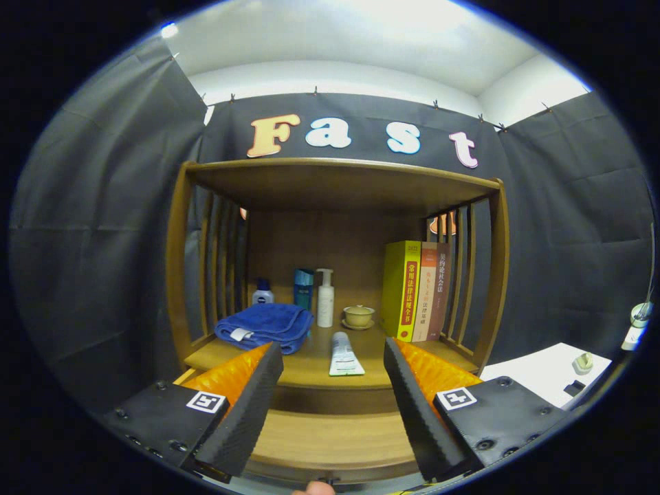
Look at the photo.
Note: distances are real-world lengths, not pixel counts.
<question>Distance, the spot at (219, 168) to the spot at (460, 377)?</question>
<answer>403mm</answer>
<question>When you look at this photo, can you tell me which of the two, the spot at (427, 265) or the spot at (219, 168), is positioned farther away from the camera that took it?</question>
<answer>the spot at (427, 265)</answer>
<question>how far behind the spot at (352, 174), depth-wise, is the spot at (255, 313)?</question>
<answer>105mm</answer>
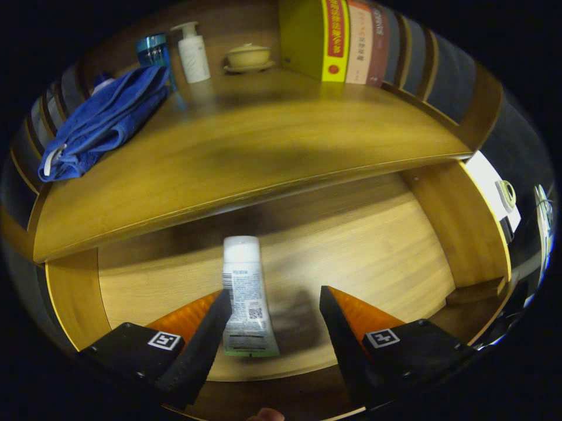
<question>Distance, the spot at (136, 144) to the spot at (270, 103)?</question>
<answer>135mm</answer>
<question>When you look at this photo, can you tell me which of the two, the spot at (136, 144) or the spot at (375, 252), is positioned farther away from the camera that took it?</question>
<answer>the spot at (375, 252)</answer>
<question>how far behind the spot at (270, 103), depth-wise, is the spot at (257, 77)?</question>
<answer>66mm</answer>
